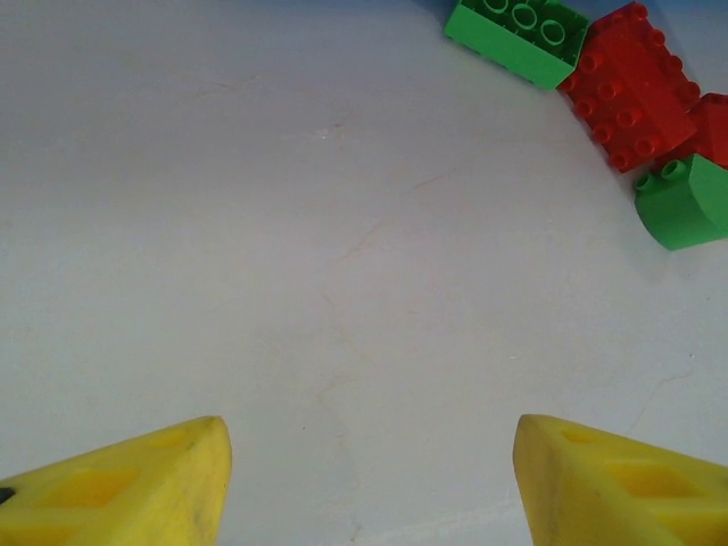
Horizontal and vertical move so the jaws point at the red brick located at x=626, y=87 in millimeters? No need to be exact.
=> right 119; up 60
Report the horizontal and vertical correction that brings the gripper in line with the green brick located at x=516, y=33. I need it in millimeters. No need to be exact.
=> right 70; up 83
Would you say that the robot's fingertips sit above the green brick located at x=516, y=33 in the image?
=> no
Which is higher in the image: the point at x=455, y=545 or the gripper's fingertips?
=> the gripper's fingertips
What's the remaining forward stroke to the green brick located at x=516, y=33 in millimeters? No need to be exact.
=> 173
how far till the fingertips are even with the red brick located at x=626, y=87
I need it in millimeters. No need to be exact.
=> 155
